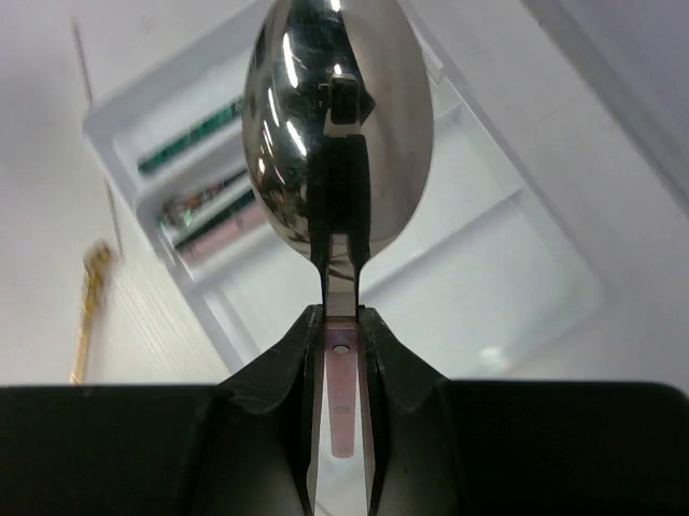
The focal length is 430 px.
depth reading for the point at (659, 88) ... 32.9 centimeters
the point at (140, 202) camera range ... 33.6 centimeters
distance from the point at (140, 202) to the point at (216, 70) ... 13.9 centimeters
